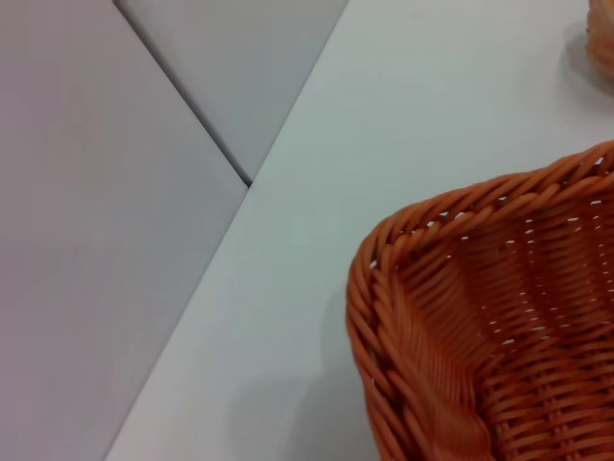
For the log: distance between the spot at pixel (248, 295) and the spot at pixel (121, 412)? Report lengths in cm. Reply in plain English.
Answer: In the real scene, the spot at pixel (248, 295) and the spot at pixel (121, 412) are separated by 9.2 centimetres, point to point.
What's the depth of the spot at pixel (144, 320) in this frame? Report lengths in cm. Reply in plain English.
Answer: The spot at pixel (144, 320) is at a depth of 31.3 centimetres.
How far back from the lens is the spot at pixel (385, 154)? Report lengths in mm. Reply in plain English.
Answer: The spot at pixel (385, 154) sits 352 millimetres from the camera.
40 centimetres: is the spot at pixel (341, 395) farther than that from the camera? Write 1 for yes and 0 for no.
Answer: 0
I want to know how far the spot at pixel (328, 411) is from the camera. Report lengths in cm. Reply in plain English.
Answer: The range from the camera to the spot at pixel (328, 411) is 29.1 centimetres.
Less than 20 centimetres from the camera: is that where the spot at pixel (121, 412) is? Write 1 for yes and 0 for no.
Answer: 0
